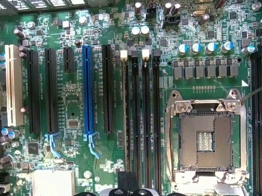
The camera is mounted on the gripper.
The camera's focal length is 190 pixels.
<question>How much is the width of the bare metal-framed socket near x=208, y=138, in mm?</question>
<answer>78 millimetres</answer>
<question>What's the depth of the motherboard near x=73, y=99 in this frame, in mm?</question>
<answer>204 millimetres</answer>
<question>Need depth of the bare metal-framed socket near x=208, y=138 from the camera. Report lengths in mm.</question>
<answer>187 millimetres</answer>
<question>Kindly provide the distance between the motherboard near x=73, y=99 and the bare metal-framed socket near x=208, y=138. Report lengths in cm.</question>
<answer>14.3 centimetres</answer>
